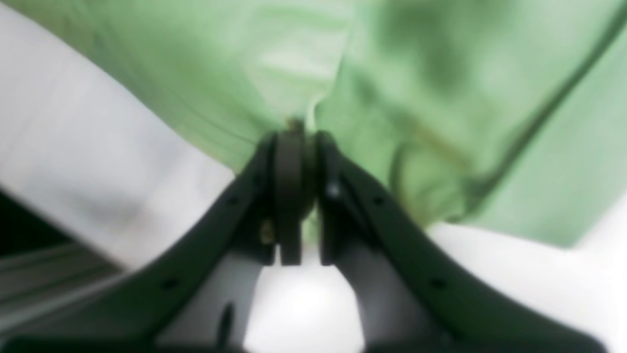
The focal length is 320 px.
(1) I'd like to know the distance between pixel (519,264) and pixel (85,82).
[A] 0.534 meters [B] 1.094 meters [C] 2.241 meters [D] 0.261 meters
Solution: [D]
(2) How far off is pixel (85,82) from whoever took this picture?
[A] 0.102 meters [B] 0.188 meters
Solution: [B]
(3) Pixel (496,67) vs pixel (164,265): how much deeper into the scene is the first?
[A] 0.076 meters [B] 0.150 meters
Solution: [A]
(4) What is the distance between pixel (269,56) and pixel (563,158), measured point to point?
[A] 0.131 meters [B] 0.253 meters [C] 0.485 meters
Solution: [A]
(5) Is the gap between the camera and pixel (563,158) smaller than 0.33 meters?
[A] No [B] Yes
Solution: [B]
